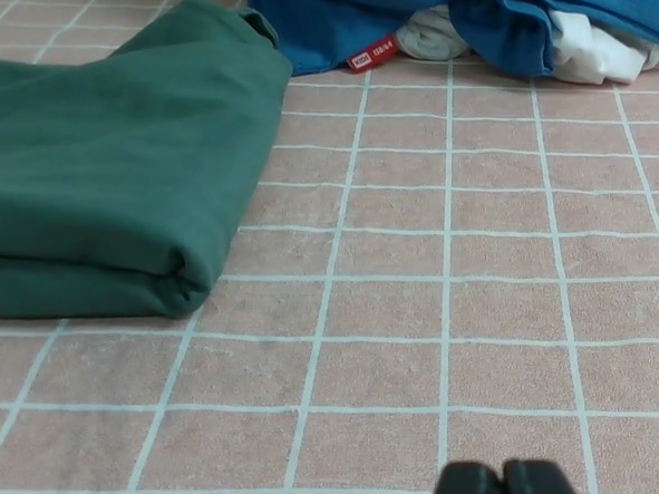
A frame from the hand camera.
Depth reading at pixel column 78, row 461? I need it in inches. -> 13.7 inches
Work out how far pixel column 230, row 124 is from the camera's viewpoint. I need it in inches. -> 19.0 inches
What's the depth to pixel column 23, row 83? I need it in inches. -> 21.0 inches
Which of pixel column 152, row 361 and pixel column 155, row 129 is the camera farther from? -> pixel column 155, row 129
